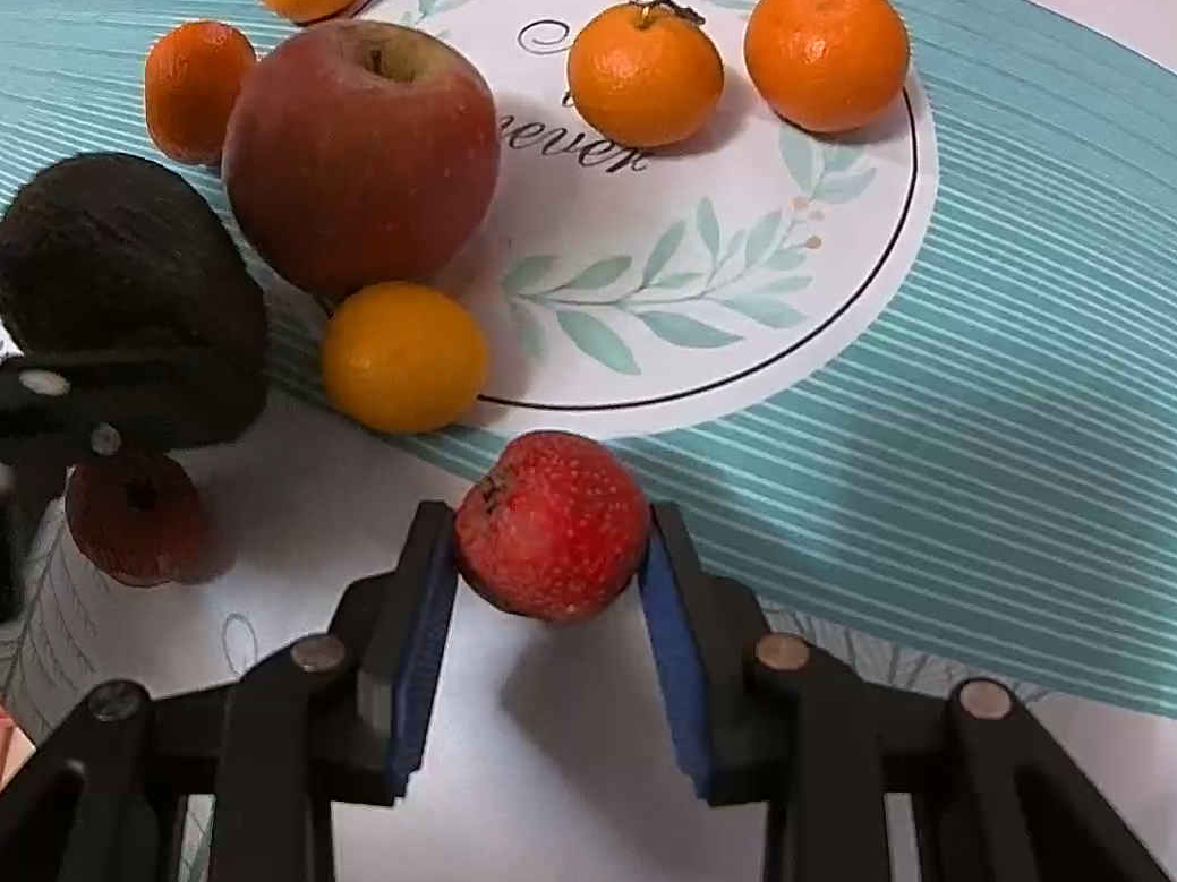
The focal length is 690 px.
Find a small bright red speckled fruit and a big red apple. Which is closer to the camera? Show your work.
Small bright red speckled fruit: at (549, 524), depth ≈ 10.2 cm
Big red apple: at (363, 156), depth ≈ 13.1 cm
Comparison: 10.2 < 13.1
Closer to the camera: small bright red speckled fruit
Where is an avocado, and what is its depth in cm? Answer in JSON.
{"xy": [126, 298], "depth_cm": 11.3}
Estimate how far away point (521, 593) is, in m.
0.10
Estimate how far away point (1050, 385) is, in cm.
14.0
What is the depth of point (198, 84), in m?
0.17
